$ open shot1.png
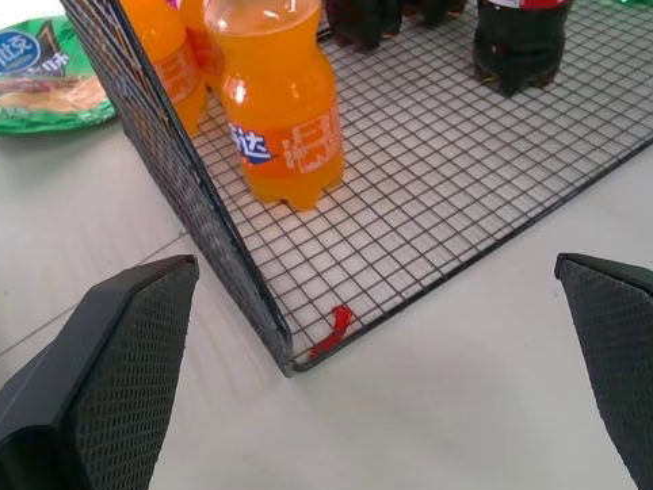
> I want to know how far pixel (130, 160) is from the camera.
~37.3 centimeters
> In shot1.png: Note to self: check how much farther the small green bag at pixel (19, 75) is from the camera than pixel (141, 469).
~36.0 centimeters
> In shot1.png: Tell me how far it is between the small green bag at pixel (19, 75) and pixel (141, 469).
~46.3 centimeters
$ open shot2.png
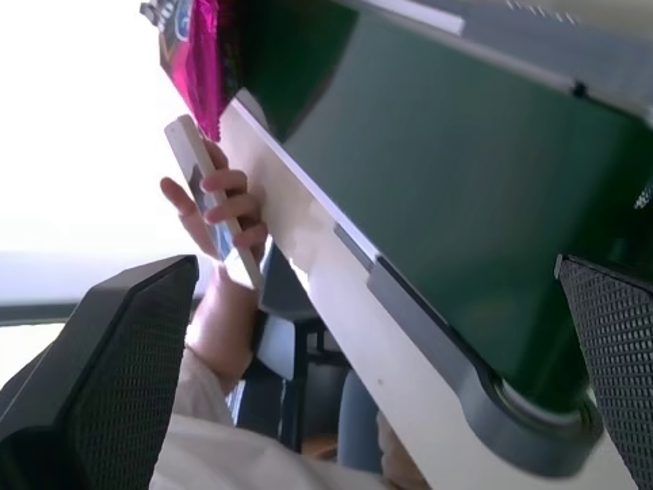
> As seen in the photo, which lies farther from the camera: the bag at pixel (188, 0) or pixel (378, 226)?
the bag at pixel (188, 0)
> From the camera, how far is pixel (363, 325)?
~32.6 centimeters
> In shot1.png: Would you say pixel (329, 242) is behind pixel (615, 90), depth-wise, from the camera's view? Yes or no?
no
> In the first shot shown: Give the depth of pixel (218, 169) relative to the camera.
~35.5 centimeters
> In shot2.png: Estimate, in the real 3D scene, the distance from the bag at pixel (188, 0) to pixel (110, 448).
~27.6 centimeters
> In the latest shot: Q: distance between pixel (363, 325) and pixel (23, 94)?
~80.3 centimeters
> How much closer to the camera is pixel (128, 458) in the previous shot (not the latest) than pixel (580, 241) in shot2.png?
3.9 centimeters
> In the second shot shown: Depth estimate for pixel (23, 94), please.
~85.7 centimeters
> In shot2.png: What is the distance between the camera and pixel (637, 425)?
~7.7 centimeters
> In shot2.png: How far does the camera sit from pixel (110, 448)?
~6.7 centimeters
